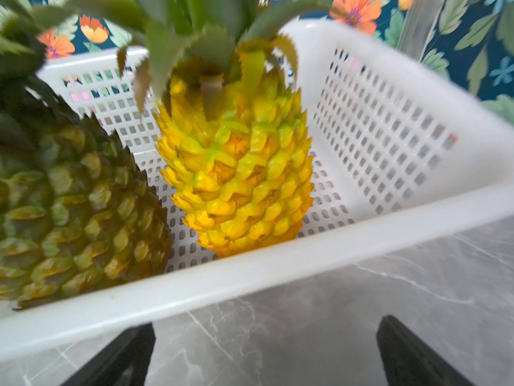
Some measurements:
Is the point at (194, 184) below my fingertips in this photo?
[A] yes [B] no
B
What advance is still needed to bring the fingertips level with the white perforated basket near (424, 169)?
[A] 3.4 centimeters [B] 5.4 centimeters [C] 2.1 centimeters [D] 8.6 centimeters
D
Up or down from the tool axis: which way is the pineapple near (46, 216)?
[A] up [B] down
A
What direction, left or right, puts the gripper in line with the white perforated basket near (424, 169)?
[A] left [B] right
B
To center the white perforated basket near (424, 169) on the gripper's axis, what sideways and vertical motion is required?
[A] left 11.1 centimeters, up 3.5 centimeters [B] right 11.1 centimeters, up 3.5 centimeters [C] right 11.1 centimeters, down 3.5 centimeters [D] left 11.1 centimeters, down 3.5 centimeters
B
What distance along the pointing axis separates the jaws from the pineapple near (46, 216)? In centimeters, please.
1.8 centimeters
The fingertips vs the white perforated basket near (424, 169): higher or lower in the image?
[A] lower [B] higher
A
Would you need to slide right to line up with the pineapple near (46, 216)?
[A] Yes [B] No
B
